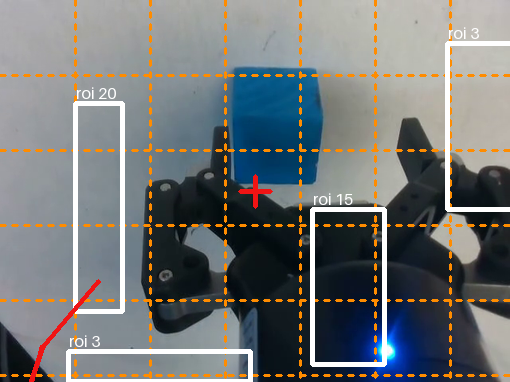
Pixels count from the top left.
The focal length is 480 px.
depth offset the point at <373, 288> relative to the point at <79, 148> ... -22 cm
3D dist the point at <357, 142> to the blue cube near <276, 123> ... 9 cm
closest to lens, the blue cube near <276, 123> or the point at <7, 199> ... the blue cube near <276, 123>
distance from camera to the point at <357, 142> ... 33 cm
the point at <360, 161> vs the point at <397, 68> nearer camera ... the point at <397, 68>
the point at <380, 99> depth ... 30 cm
